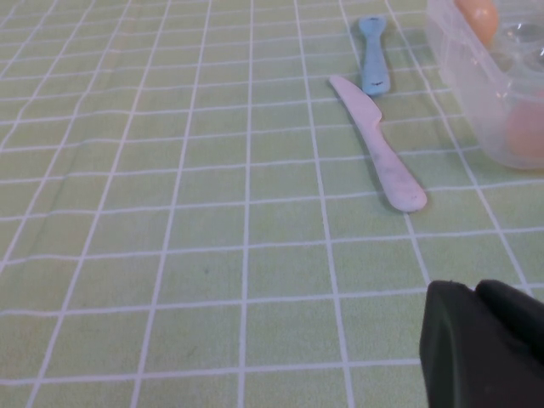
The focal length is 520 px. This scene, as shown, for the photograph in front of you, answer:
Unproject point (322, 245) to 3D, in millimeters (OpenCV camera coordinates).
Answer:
(29, 22, 312)

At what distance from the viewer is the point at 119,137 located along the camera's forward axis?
425 millimetres

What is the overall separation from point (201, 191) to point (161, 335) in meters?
0.120

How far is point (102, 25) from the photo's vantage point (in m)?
0.610

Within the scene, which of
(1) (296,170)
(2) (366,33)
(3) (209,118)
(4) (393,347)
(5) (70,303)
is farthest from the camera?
(2) (366,33)

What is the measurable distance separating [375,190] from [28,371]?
0.229 metres

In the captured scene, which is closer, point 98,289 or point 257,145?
point 98,289

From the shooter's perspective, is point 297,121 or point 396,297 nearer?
point 396,297

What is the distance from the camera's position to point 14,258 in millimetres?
334

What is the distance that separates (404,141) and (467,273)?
0.128 m

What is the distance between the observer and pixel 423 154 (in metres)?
0.366

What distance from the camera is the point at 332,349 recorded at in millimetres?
258

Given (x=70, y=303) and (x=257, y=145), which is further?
(x=257, y=145)

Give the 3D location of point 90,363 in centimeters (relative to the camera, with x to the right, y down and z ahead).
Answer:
(-9.4, 7.9, 26.6)

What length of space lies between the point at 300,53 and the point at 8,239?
1.012ft

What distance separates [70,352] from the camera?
0.896 ft

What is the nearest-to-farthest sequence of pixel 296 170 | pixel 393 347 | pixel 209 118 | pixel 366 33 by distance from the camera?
pixel 393 347
pixel 296 170
pixel 209 118
pixel 366 33

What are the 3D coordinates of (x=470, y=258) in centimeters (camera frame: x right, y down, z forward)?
(11.0, 2.8, 29.2)

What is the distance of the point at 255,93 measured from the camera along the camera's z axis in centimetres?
45.9

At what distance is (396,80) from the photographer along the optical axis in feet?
1.465

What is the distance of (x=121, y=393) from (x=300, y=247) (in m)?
0.127

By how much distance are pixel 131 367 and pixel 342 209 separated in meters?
0.158

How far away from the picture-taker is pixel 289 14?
22.78 inches
